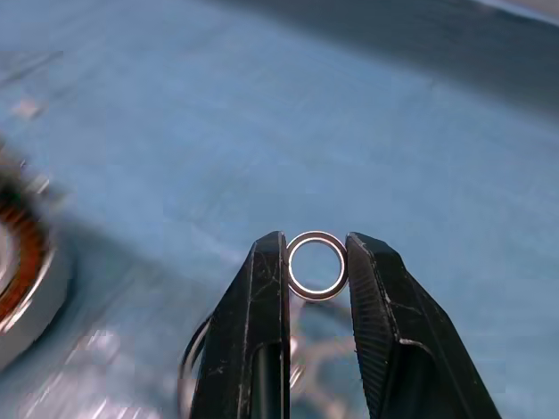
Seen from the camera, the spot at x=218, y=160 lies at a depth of 25 cm.
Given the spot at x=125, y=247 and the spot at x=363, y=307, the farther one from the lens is the spot at x=125, y=247.
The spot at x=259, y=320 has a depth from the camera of 6 cm.
